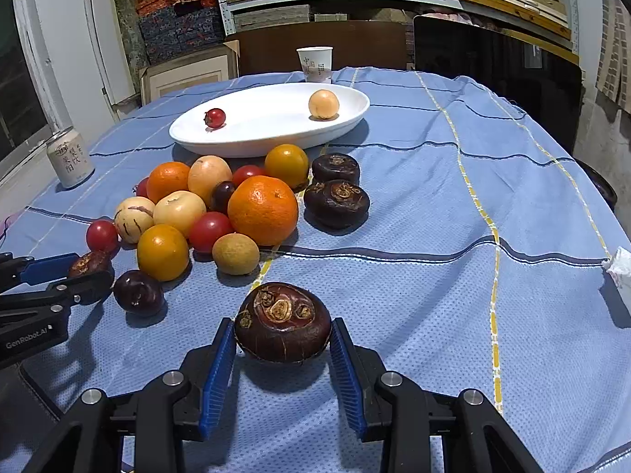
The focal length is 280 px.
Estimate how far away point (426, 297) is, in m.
0.145
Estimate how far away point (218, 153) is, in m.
0.266
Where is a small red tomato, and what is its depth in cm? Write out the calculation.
Location: (212, 226)
Opposite edges: (192, 246), (226, 216)
Apparent span = √((226 − 192)² + (246 − 216)²) = 45 px
Physical span ≈ 3.0 cm
Distance from the camera = focal length × physical span ÷ apparent span = 280 × 3.0 ÷ 45 = 18.7 cm
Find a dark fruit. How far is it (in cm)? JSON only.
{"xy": [283, 323], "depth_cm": 10.9}
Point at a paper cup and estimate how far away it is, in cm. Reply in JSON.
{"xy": [316, 60], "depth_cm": 45.6}
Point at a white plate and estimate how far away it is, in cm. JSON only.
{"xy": [268, 116], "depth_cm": 37.3}
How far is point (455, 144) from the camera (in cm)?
25.3
